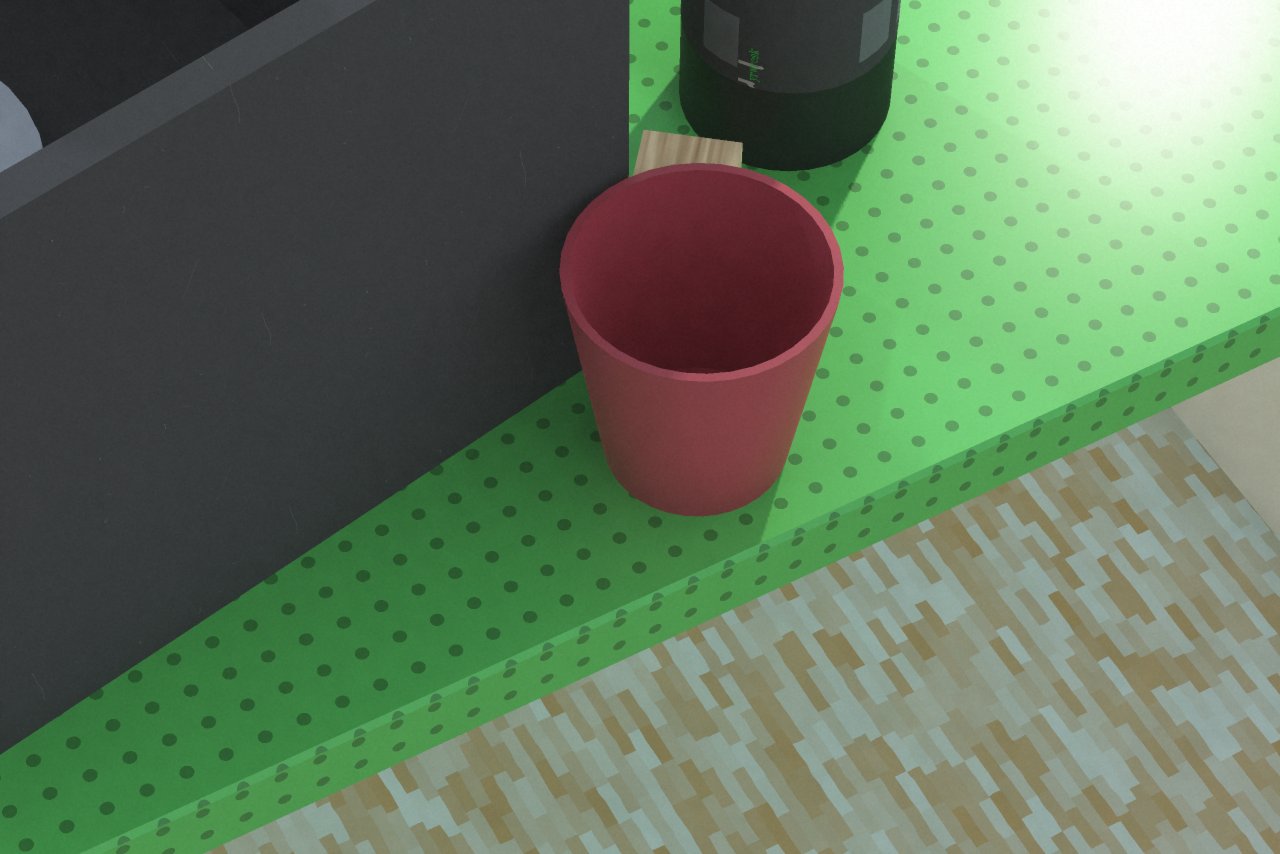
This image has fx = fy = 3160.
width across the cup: 0.08 m
